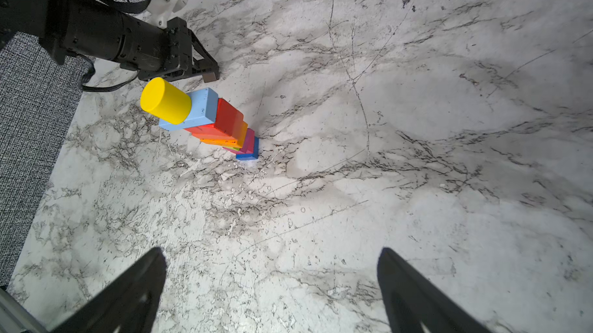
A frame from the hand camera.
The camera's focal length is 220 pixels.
The fingertips would draw even with the tower at (220, 125) after a forward move of 137mm.
The yellow cylinder at (166, 101) lies ahead of the gripper tips, along the gripper axis, by 115mm.
The gripper's remaining advance to be level with the dark brown cube at (209, 76) is 342mm.
To aim directly at the yellow cylinder at (166, 101), the end effector must shift, in its own camera frame, up.
Aligning the TCP with the tower at (220, 125) requires a shift to the left.
The lateral move that lines the hand up with the yellow cylinder at (166, 101) is 87mm left.
